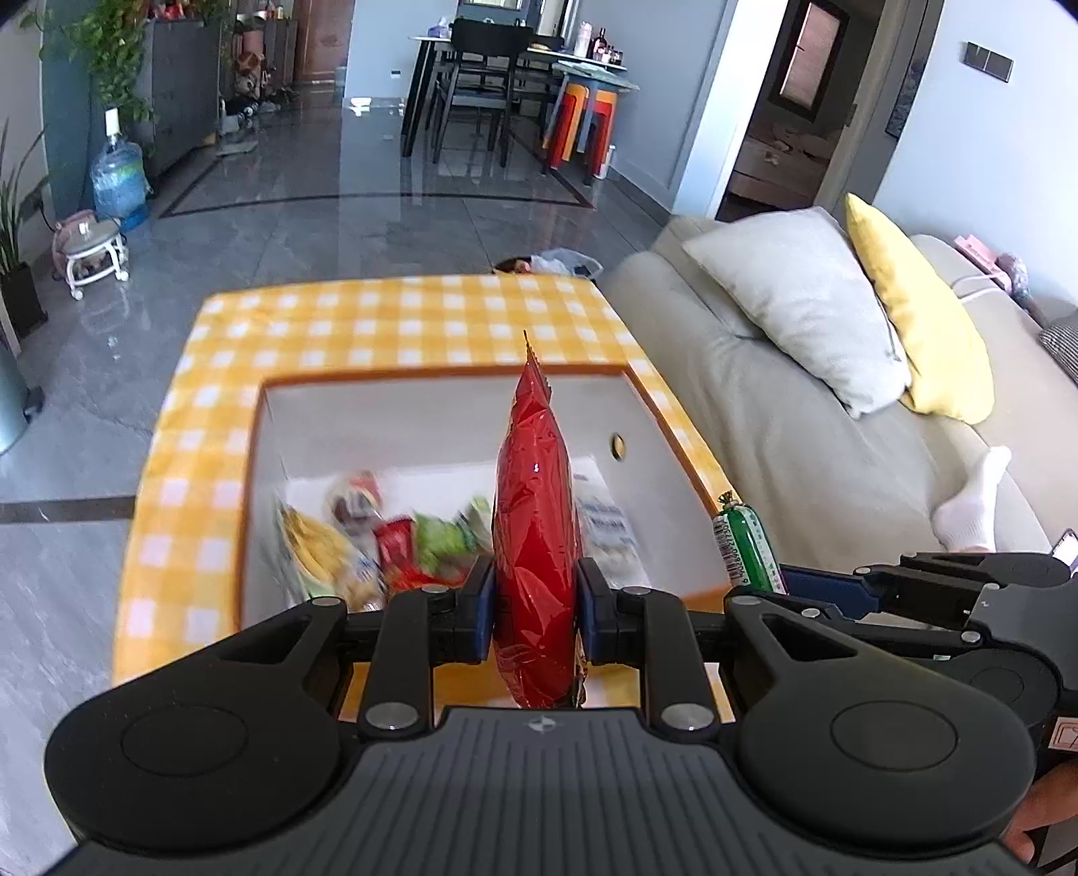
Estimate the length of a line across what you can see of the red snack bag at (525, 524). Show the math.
True span ≈ 2.2 cm
Edges: (493, 525), (577, 524)
Span in the image = √((577 − 493)² + (525 − 524)²) = 84 px
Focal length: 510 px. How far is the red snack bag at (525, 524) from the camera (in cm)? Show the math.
Distance = focal length × true span / span in the image = 510 × 2.2 / 84 = 13.4 cm
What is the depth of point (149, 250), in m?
1.39
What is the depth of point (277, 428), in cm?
35.3
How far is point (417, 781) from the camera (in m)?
0.05
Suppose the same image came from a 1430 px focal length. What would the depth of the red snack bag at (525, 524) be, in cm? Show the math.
Distance = focal length × true span / span in the image = 1430 × 2.2 / 84 = 37.5 cm
